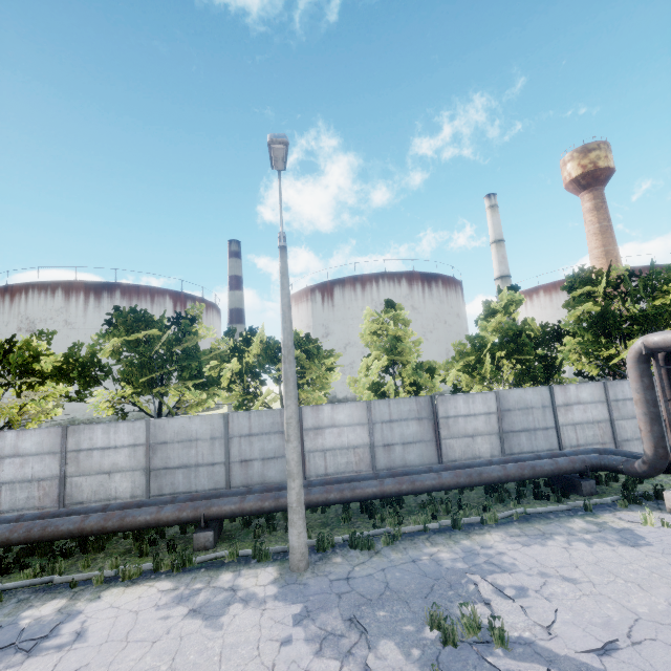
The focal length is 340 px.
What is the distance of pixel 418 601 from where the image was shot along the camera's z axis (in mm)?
6816

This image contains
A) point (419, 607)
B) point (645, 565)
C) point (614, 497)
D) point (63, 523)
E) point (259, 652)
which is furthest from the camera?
point (614, 497)

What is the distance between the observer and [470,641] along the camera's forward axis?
5.76m

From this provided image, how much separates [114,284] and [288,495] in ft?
273

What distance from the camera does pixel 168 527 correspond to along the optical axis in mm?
11734

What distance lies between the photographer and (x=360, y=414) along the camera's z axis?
1411 centimetres

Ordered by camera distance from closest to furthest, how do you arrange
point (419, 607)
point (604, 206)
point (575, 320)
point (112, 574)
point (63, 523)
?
1. point (419, 607)
2. point (112, 574)
3. point (63, 523)
4. point (575, 320)
5. point (604, 206)

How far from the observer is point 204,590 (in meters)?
7.82

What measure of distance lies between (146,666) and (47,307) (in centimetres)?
8703

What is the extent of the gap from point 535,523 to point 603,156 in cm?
7155

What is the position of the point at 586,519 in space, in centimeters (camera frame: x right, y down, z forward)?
(750, 549, 1002)

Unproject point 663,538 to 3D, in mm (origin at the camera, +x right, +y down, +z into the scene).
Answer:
(8423, 5215, 8625)

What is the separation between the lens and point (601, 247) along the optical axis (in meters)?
57.3

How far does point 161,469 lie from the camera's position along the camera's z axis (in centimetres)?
1266

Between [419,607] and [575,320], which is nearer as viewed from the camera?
[419,607]

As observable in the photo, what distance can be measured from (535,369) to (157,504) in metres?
19.1

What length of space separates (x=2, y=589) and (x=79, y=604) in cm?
266

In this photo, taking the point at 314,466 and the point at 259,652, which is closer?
the point at 259,652

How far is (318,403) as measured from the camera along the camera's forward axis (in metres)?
17.6

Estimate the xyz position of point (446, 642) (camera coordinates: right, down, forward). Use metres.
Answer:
(1.88, 5.20, 5.69)

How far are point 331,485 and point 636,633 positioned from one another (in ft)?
24.1

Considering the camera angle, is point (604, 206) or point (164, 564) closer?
point (164, 564)

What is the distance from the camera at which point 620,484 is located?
41.6ft
